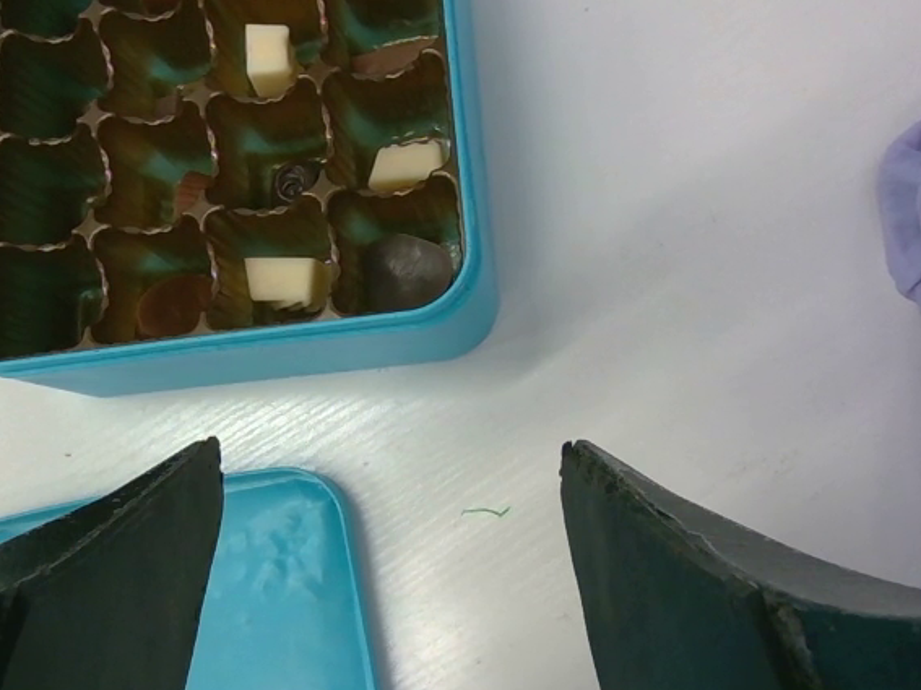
From the white block at (268,36), the jaws are off to the right as seen in the photo.
The sideways direction that takes the gripper away from the teal box at (114,112) is right.
